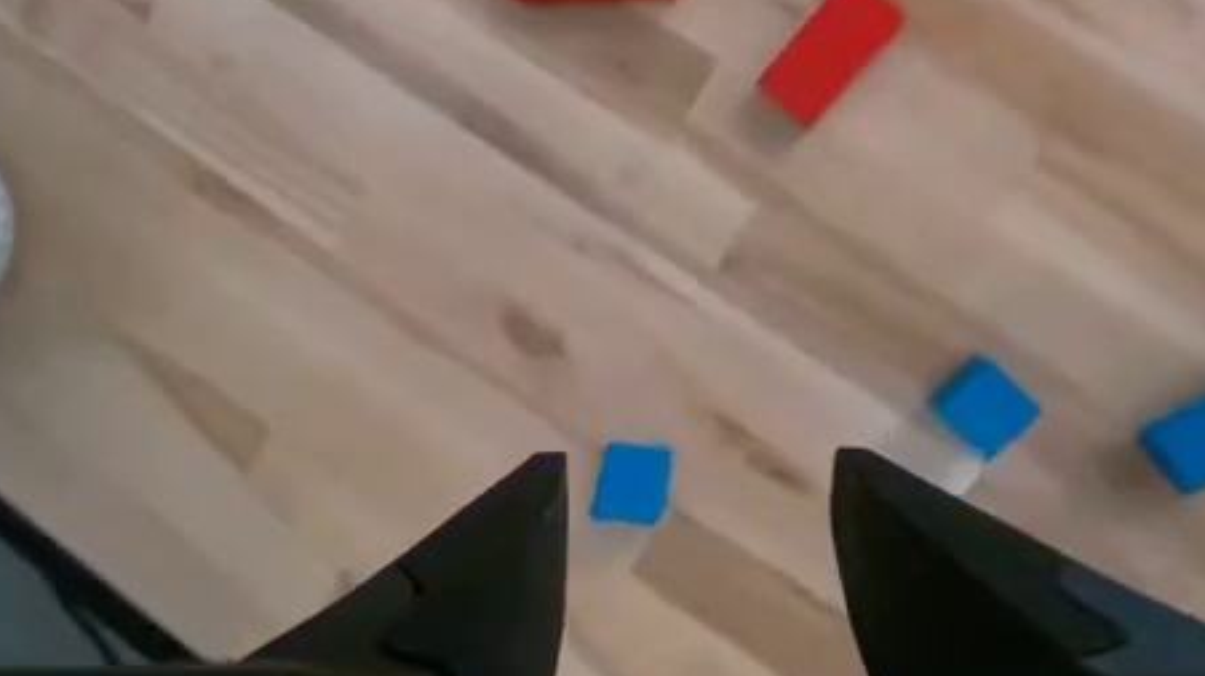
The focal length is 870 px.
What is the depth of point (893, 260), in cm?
37.4
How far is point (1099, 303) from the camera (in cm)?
35.7
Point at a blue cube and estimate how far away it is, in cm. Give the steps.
Position in the image: (981, 404)
Edge pixels: (954, 377), (1016, 439)
Size in pixels = √((1016 − 954)² + (439 − 377)²) = 88 px
Actual size ≈ 3.5 cm
Distance from the camera = focal length × actual size ÷ size in pixels = 870 × 3.5 ÷ 88 = 34.6 cm
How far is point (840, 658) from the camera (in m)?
0.388
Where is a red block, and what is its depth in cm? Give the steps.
Position in the image: (853, 25)
Edge pixels: (804, 27), (860, 74)
Size in pixels = √((860 − 804)² + (74 − 27)²) = 73 px
Actual size ≈ 3.0 cm
Distance from the camera = focal length × actual size ÷ size in pixels = 870 × 3.0 ÷ 73 = 35.8 cm
